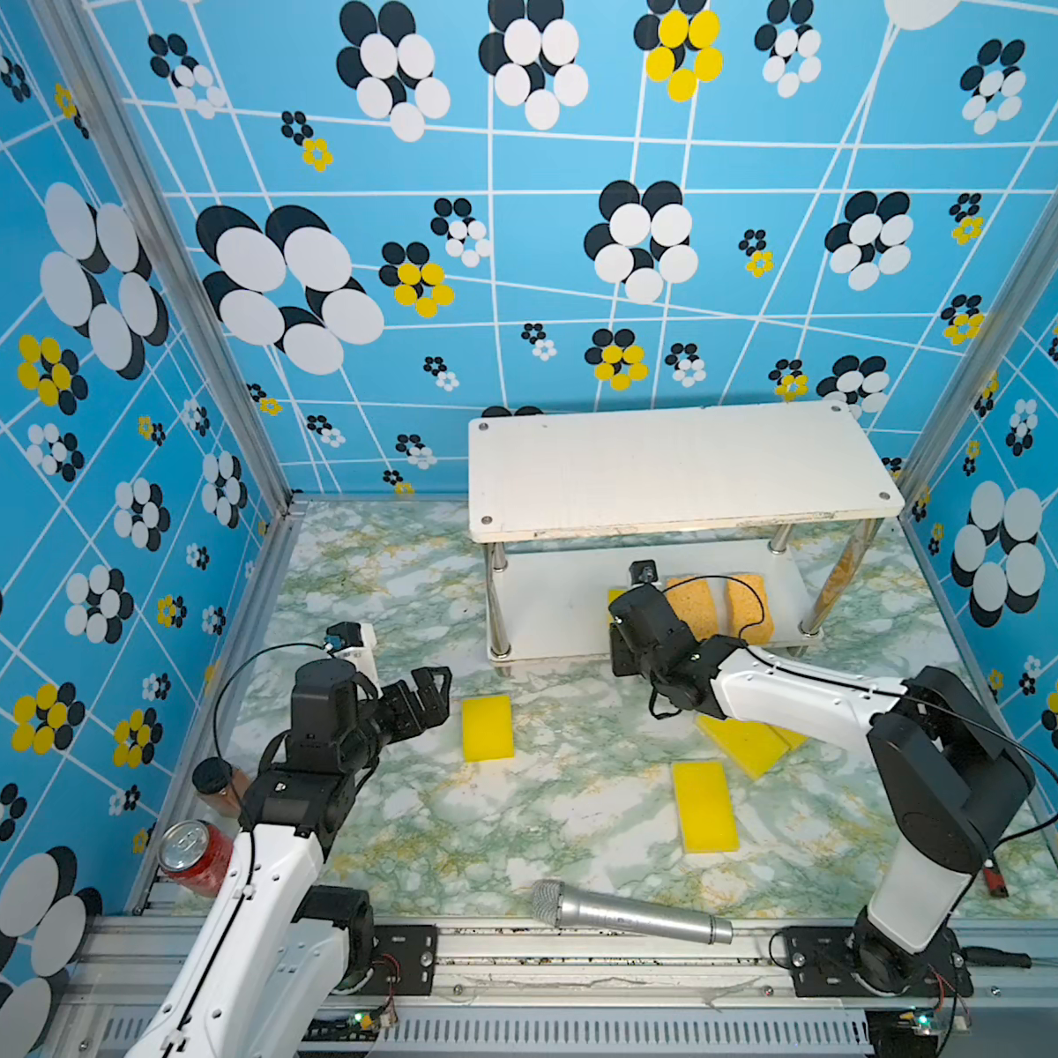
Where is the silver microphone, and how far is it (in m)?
(557, 905), 0.752 m
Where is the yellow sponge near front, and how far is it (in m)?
(703, 790), 0.895 m
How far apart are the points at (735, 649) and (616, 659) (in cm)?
20.8
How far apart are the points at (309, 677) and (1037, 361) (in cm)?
105.0
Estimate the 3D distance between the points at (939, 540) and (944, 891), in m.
0.783
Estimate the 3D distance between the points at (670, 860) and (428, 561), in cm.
61.3
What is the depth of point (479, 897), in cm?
80.4
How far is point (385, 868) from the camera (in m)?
0.825
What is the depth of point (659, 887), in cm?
80.6
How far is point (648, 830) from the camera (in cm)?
85.1
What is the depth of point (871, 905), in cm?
64.6
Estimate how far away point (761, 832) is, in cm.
84.6
